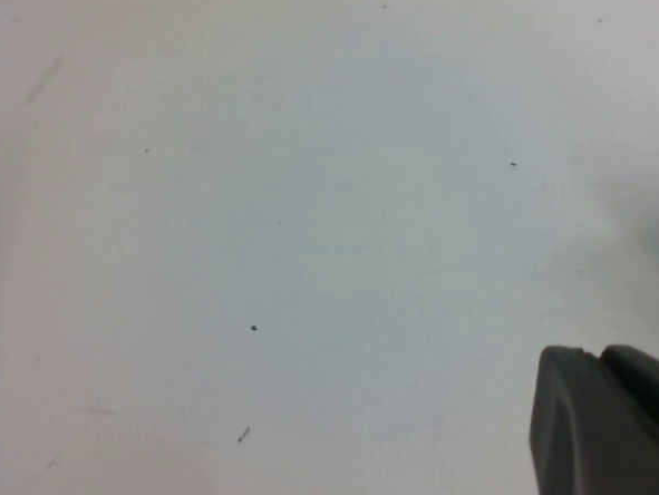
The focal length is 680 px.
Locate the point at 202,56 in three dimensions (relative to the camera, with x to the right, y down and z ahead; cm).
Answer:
(-8.6, -13.0, 46.5)

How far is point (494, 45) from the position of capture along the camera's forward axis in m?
0.44

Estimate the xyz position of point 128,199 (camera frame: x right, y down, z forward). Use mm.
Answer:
(-110, -27, 376)

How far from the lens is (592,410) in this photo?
3.61 inches

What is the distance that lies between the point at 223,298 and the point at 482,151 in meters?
0.16

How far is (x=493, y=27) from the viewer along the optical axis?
448 millimetres

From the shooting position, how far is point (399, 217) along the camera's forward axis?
34.0 cm

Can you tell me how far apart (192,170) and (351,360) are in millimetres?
160

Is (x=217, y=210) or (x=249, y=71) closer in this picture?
(x=217, y=210)

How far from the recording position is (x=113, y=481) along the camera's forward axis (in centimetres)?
27.1

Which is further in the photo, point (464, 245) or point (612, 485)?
point (464, 245)

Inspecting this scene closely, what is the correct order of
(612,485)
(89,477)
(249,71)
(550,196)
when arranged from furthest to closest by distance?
(249,71) > (550,196) > (89,477) > (612,485)

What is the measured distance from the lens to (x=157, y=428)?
282mm

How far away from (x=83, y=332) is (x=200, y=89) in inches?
7.41

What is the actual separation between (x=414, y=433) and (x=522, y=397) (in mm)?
44

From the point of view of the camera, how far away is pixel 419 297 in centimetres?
30.5

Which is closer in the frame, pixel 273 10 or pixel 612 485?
pixel 612 485

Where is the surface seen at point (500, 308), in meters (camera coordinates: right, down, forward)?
(0.074, 0.026, 0.294)

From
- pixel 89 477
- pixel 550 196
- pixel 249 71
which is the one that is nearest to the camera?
pixel 89 477

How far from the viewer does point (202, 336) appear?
30.9 cm

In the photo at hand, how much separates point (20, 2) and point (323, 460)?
1.440 feet

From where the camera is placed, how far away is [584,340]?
0.28m

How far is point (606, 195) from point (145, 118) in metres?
0.27
